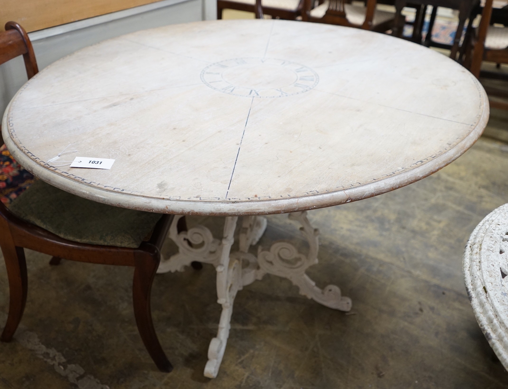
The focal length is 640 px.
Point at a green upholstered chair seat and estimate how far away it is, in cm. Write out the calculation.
Pixel: (81, 218)
Edge pixels: (13, 201), (149, 233)
Apparent size = sqrt((149 - 13)^2 + (233 - 201)^2) = 140 px
Physical size: about 35.6 cm
Distance = focal length * physical size / apparent size = 640 * 35.6 / 140 = 162.7 cm
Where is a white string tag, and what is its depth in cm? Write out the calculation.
Pixel: (92, 162)
Edge pixels: (70, 163), (112, 163)
Apparent size = 112 - 70 = 42 px
Physical size: about 9.2 cm
Distance = focal length * physical size / apparent size = 640 * 9.2 / 42 = 140.2 cm
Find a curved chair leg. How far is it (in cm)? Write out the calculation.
Pixel: (144, 308)
Edge pixels: (140, 255), (160, 370)
Apparent size = sqrt((160 - 140)^2 + (370 - 255)^2) = 117 px
Physical size: about 30.5 cm
Distance = focal length * physical size / apparent size = 640 * 30.5 / 117 = 166.8 cm
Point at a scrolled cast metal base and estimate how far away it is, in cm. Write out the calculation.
Pixel: (247, 267)
Edge pixels: (160, 264), (349, 299)
Apparent size = sqrt((349 - 160)^2 + (299 - 264)^2) = 192 px
Physical size: about 56.9 cm
Distance = focal length * physical size / apparent size = 640 * 56.9 / 192 = 189.7 cm
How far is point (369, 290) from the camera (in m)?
2.095
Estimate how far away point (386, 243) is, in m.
2.305
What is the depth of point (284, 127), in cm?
157.0
